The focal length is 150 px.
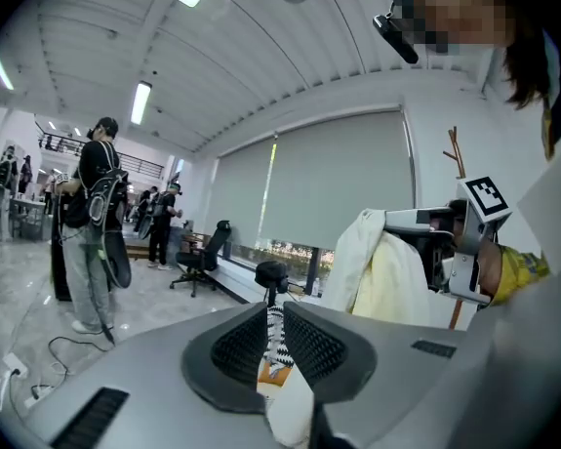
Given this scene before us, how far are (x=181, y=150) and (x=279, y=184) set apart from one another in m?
3.267

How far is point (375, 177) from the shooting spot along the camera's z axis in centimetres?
128.2

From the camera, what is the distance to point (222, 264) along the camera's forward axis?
2.193 metres

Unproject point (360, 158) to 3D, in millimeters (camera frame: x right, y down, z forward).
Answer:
(836, -694, 1386)

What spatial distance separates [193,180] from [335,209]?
350.5 cm

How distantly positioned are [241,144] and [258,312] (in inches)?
120.16

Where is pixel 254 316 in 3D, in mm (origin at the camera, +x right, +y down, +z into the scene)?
(-17, 62, 87)

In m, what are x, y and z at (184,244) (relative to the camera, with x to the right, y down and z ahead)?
(-1.609, 0.326, 2.202)

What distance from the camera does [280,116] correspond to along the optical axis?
6.319 feet

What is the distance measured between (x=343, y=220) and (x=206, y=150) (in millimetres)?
3576

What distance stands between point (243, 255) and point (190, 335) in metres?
2.398

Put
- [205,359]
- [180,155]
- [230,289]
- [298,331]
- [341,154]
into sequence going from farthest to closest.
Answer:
[180,155], [230,289], [341,154], [298,331], [205,359]

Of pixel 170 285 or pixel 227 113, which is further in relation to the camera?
pixel 227 113

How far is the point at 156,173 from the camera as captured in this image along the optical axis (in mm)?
3399

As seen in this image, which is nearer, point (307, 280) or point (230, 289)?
point (307, 280)

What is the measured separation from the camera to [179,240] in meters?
2.531

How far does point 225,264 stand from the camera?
225.3 cm

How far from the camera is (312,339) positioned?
0.224 ft

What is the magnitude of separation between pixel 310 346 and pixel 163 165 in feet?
17.012

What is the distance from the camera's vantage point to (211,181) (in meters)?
3.125

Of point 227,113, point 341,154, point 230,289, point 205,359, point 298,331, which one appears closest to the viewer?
point 205,359

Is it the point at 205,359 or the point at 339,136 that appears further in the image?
the point at 339,136

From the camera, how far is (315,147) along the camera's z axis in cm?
171.4
